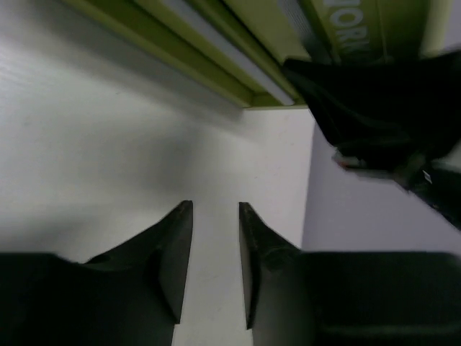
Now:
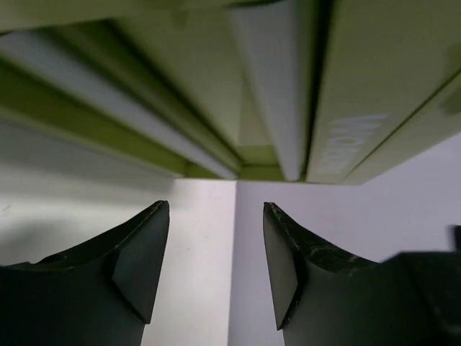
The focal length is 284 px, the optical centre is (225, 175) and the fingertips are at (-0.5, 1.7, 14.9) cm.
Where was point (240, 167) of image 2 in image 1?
[295, 91]
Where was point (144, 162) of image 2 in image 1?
[212, 83]
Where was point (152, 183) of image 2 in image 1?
[222, 108]
